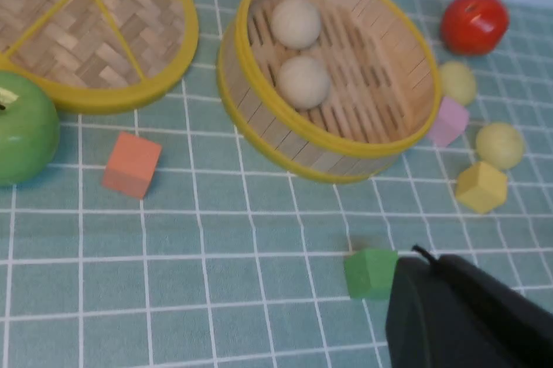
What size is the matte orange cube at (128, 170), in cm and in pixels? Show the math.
Physical size ≈ 4.6 cm
Edges: (121, 191), (141, 138)
Size in the image = sqrt((141 - 121)^2 + (191 - 138)^2) = 57 px
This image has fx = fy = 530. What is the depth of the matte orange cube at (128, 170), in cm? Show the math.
Distance = focal length * physical size / size in the image = 530 * 4.6 / 57 = 42.8 cm
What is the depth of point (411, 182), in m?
0.560
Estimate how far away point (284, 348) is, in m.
0.414
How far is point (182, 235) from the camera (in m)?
0.430
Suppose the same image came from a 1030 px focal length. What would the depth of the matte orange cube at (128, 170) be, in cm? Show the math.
Distance = focal length * physical size / size in the image = 1030 * 4.6 / 57 = 83.1 cm
